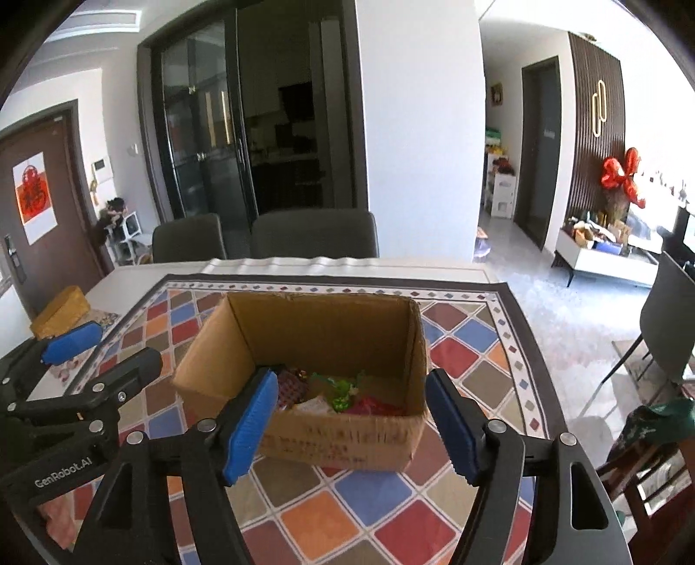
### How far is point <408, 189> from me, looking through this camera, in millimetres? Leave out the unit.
1253

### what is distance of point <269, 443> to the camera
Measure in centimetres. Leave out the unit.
23.9

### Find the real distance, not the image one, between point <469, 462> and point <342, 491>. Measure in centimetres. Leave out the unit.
24.9

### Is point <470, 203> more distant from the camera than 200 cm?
Nope

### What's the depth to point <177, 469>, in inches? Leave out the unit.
2.4

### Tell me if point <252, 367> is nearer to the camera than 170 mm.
Nope

